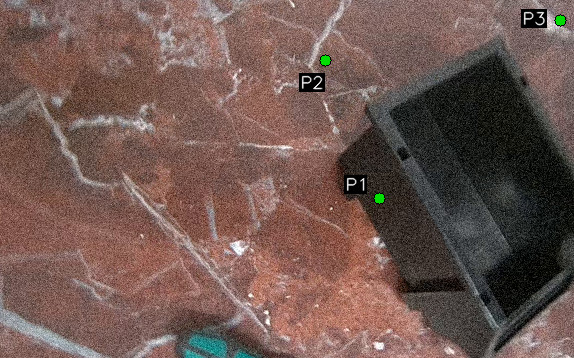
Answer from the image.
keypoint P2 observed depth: 0.323 metres.
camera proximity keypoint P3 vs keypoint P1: Keypoint P1.
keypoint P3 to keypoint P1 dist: 0.323 metres.
